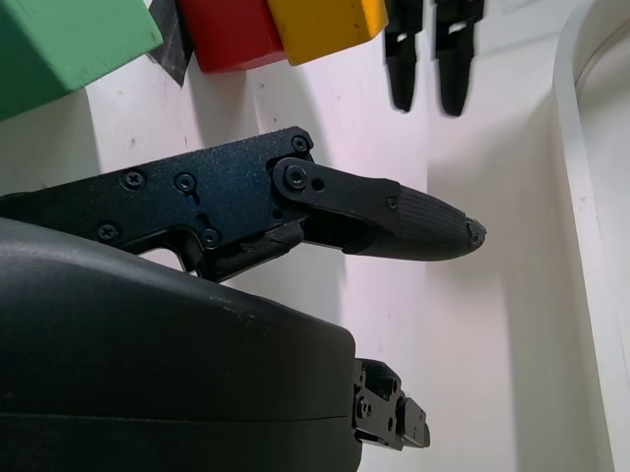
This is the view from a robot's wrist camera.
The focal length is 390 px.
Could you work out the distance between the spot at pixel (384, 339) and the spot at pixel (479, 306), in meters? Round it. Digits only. 0.44
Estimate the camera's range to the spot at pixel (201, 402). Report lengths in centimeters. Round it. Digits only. 6
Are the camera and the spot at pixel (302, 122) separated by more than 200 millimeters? yep
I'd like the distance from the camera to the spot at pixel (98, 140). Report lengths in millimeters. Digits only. 153
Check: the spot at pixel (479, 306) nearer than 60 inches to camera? yep
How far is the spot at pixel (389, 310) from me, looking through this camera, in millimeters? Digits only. 462
